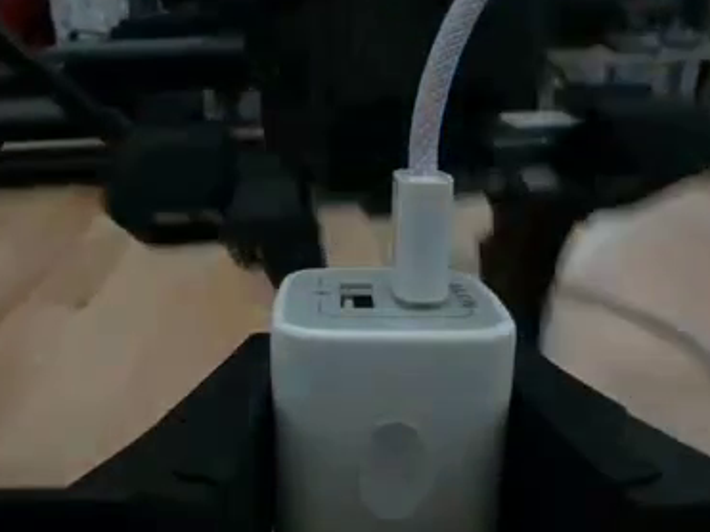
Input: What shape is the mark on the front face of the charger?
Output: oval
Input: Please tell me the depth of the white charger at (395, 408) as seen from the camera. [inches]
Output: approx. 3.1 inches
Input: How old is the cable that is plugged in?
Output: The photo can't show how old the cable is.
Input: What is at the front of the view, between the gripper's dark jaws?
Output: a white charger
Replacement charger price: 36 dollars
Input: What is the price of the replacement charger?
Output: The replacement charger costs 36 dollars.
